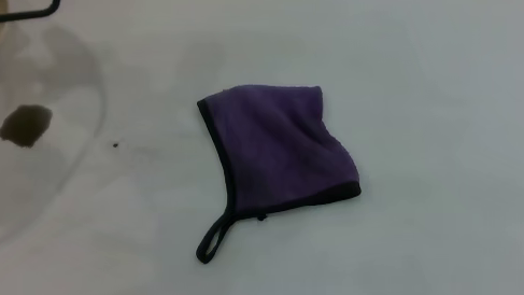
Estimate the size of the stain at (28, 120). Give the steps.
Physical span ≈ 4.1 cm
Opposite edges: (11, 141), (41, 106)
Span in pixels = √((41 - 11)² + (141 - 106)²) = 46 px
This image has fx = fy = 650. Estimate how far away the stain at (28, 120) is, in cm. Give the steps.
Distance = focal length · physical span / span in pixels = 650 · 4.1 / 46 = 57.9 cm
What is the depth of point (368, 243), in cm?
52.3
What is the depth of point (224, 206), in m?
0.537
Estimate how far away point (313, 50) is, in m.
0.626
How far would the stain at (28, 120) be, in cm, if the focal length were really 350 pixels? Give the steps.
Distance = focal length · physical span / span in pixels = 350 · 4.1 / 46 = 31.2 cm
